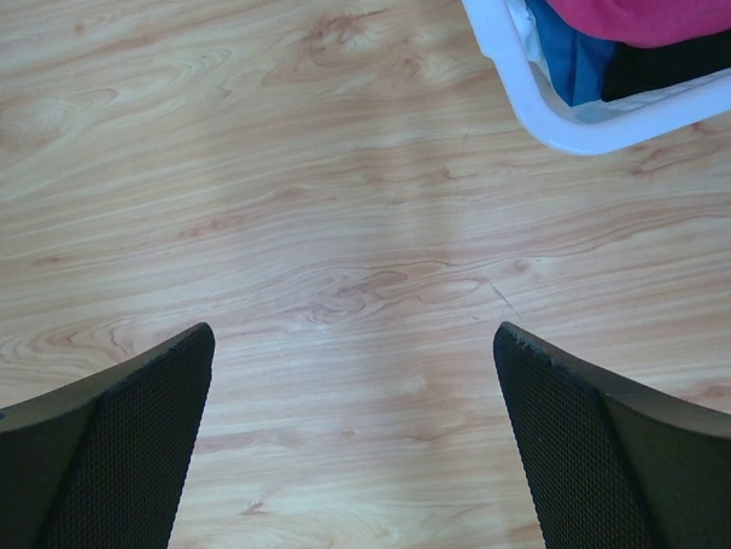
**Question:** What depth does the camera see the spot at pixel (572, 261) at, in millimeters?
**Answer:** about 325 mm

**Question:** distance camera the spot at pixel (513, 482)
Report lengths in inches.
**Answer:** about 14.0 in

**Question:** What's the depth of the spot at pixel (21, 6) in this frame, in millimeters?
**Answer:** about 343 mm

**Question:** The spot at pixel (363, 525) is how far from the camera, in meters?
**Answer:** about 0.378 m

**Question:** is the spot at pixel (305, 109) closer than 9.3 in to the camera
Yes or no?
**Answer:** no

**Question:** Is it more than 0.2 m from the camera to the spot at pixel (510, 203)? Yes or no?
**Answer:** yes

